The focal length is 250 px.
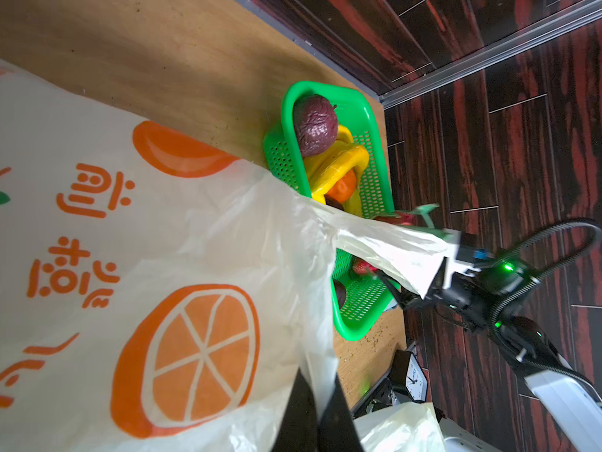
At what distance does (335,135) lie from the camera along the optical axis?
1.182ft

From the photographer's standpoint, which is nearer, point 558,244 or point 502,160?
point 558,244

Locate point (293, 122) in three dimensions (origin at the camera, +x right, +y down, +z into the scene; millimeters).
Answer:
(-8, -127, 338)

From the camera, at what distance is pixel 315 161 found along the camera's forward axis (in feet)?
1.269

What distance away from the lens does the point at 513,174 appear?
59.2cm

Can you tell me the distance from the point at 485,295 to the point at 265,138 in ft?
1.344

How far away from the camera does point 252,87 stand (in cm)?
40.8

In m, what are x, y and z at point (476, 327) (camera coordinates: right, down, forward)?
(0.291, 0.156, 0.402)

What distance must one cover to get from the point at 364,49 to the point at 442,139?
0.317 metres

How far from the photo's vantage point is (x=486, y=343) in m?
0.645

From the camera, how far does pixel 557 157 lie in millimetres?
538

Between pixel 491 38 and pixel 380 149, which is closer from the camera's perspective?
pixel 380 149

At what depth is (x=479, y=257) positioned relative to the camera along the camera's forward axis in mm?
349

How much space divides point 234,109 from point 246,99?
0.097ft

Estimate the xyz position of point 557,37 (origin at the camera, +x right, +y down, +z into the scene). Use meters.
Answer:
(0.569, -0.393, 0.535)

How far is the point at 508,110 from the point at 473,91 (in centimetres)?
9.9

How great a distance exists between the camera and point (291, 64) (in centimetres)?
48.2

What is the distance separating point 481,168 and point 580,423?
51.4 cm

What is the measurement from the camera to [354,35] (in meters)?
0.529

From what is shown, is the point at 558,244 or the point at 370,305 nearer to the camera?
the point at 370,305

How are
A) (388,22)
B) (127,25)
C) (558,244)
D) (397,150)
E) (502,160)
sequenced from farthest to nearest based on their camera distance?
1. (397,150)
2. (502,160)
3. (558,244)
4. (388,22)
5. (127,25)

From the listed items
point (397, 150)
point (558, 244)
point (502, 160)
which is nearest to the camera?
point (558, 244)

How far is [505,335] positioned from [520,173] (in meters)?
0.409
